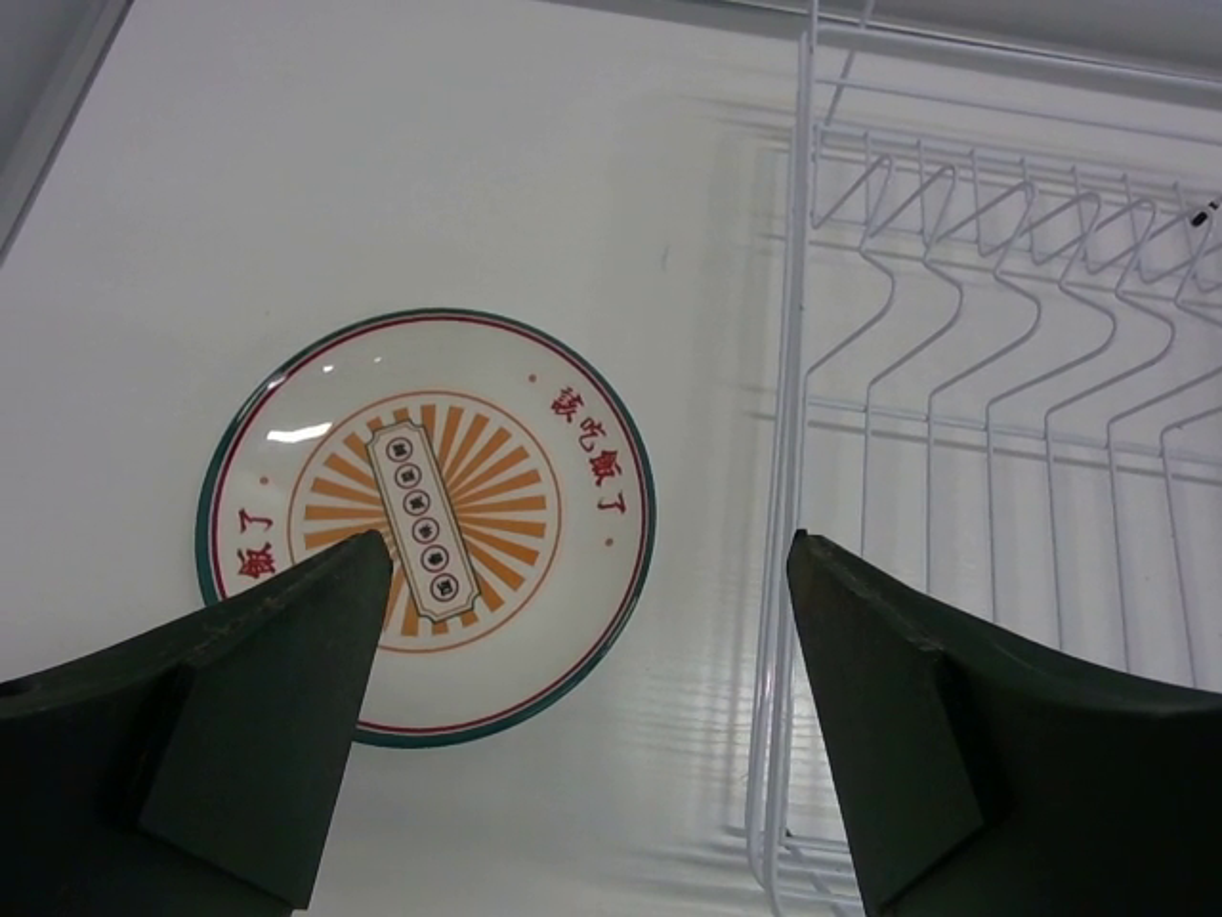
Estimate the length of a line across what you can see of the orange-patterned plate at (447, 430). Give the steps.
Physical span ~ 20.2 cm
Opposite edges: (276, 371), (595, 662)
Span in the image = sqrt((595 - 276)**2 + (662 - 371)**2) = 432 px
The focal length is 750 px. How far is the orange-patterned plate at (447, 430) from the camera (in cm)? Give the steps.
Distance from the camera = focal length * physical span / span in the image = 750 * 20.2 / 432 = 35.1 cm
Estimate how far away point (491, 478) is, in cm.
35.6
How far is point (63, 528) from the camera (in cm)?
33.8
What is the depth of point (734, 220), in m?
0.43
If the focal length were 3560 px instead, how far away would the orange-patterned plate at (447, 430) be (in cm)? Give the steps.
Distance from the camera = focal length * physical span / span in the image = 3560 * 20.2 / 432 = 166.5 cm
